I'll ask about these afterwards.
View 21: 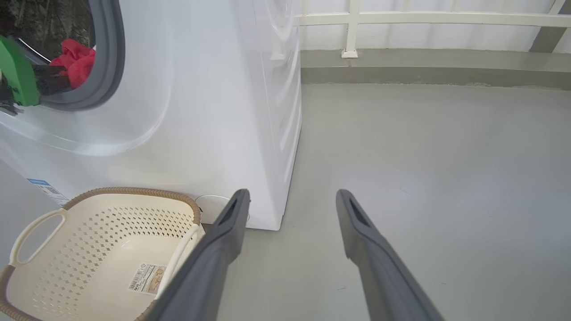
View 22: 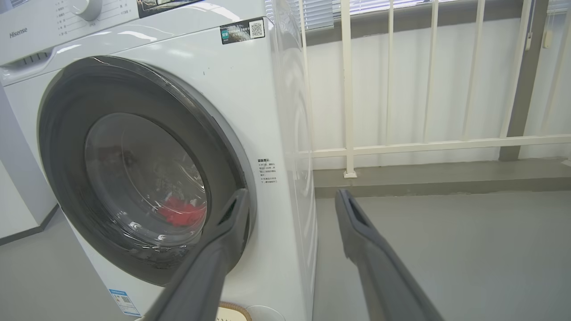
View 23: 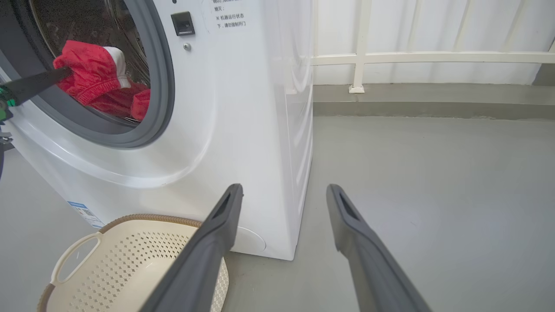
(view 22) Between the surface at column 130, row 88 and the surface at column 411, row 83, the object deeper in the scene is the surface at column 411, row 83.
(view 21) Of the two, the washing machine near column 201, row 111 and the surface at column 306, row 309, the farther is the surface at column 306, row 309.
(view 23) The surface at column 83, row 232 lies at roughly 63.5 cm from the camera.
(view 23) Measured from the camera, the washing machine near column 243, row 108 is 25.5 cm away.
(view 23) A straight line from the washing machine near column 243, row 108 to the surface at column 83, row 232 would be 72.0 cm long.
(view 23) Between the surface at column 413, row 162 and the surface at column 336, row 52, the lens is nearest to the surface at column 413, row 162.
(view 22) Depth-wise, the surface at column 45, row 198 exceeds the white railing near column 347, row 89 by 37.4 cm.
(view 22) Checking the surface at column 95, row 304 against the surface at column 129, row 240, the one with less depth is the surface at column 129, row 240.
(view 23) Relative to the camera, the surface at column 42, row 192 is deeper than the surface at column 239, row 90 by 59.1 cm.
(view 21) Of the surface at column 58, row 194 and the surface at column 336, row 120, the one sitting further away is the surface at column 336, row 120.
